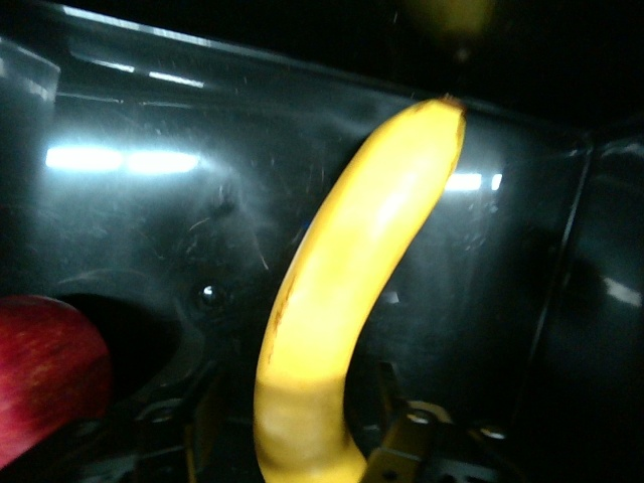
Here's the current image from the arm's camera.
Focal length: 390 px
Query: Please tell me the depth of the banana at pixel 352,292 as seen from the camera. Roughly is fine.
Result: Around 13cm.
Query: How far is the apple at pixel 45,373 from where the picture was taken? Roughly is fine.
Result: 13cm from the camera.
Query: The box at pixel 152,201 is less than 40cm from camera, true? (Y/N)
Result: Y
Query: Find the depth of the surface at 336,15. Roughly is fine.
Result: Depth: 13cm.
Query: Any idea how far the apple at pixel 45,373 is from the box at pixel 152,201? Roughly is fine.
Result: My estimate is 8cm.
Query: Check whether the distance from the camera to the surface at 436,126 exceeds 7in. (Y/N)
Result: N
